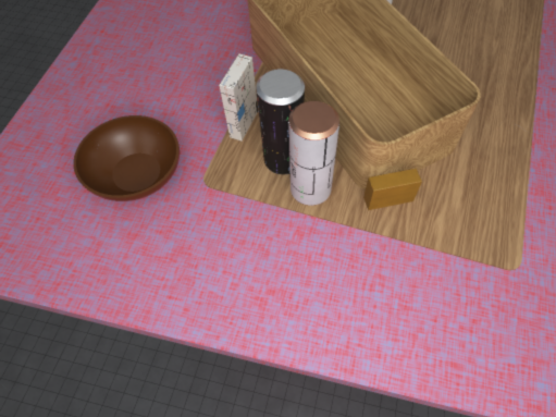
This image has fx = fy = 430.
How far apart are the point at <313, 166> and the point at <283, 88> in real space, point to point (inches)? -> 3.5
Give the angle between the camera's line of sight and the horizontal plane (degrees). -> 58
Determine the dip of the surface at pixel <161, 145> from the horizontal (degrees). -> 41
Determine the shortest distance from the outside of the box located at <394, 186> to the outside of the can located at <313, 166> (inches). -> 1.7
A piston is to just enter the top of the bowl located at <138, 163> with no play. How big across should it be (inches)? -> 4.8
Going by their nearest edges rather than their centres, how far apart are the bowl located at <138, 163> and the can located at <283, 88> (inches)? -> 4.1
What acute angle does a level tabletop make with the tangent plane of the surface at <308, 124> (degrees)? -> 0
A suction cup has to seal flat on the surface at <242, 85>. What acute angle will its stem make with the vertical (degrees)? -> 89
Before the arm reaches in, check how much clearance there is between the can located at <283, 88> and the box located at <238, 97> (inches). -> 1.6
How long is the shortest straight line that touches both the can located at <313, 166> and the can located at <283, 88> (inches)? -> 0.3
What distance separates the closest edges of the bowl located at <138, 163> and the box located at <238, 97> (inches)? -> 2.7
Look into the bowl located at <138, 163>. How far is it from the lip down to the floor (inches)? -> 1.4
